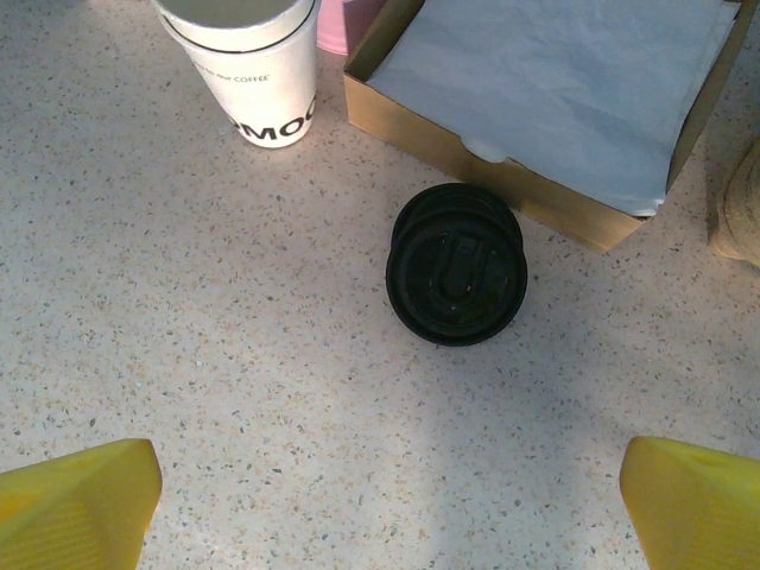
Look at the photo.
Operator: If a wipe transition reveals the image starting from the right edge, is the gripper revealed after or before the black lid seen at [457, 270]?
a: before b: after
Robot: b
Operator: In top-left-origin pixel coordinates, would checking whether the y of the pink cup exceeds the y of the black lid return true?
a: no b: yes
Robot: a
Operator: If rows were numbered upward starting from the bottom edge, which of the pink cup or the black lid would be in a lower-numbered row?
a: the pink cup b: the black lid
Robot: b
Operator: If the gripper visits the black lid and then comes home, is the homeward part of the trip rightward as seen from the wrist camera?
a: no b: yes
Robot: a
